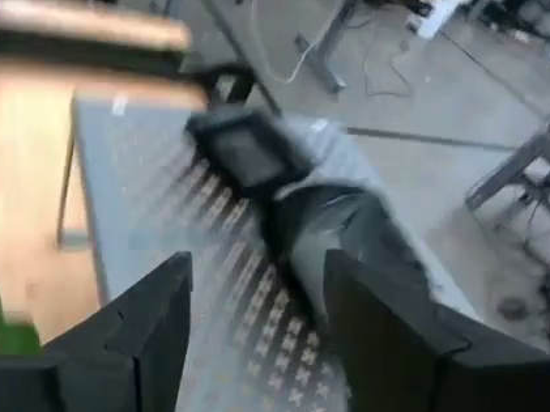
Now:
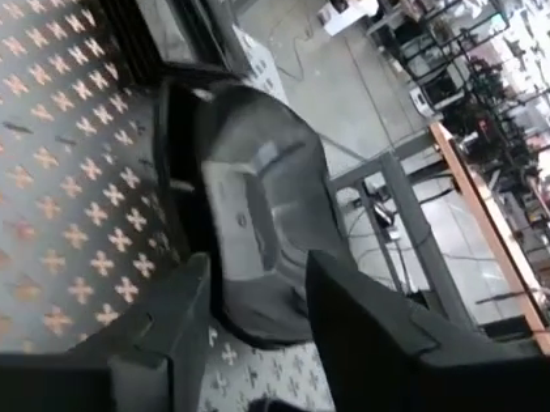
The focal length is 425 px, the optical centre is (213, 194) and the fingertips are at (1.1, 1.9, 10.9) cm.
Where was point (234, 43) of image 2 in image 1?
[300, 145]
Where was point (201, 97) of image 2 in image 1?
[281, 203]
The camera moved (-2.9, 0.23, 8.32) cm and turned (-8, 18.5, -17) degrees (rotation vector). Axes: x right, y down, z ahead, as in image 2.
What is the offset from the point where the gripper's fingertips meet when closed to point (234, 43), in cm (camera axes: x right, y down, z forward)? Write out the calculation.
Match in image 1: (300, 145)
Lens distortion: small
Corrected for the turn = (300, 145) rotated by (8, -18.5, 17) degrees = (183, 93)
Parallax in x = 183 − 234 = -51 px
Pixels from centre = 183 − 213 = -30 px
Depth = (focal length × move right − pixels from centre × move ahead) ÷ parallax = (425 × (-2.9) − (-30) × 8.32) ÷ (-51) = (-1232.5 − (-249.6)) ÷ (-51) = -982.9 ÷ (-51) = 19.3 cm
Right of the camera = (x − centre x) × depth ÷ focal length = (234 − 213) × 19.3 ÷ 425 = 1.0 cm
Down from the camera = (y − centre y) × depth ÷ focal length = (43 − 194) × 19.3 ÷ 425 = -6.9 cm
Offset = (right, down, depth) − fingertips = (1.0, -6.9, 19.3) − (1.1, 1.9, 10.9) = (-0.1, -8.8, 8.4) cm
Between the fingers? no
